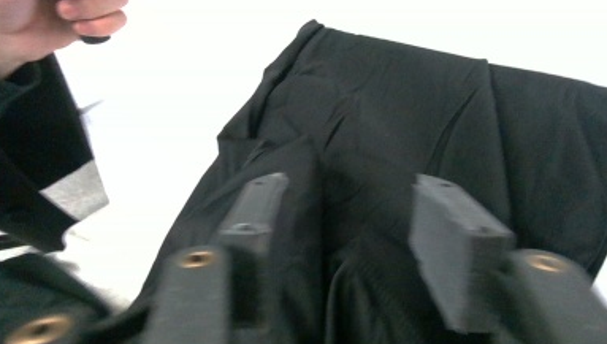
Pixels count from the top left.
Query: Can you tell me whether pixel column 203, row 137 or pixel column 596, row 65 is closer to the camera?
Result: Pixel column 596, row 65.
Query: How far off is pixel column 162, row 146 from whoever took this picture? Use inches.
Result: 11.2 in.
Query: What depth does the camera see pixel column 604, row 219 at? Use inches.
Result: 5.0 in.
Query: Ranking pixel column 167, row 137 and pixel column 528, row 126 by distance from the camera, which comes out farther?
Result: Pixel column 167, row 137.
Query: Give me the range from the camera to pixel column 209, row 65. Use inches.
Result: 12.5 in.
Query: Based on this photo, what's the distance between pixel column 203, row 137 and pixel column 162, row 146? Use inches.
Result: 1.7 in.
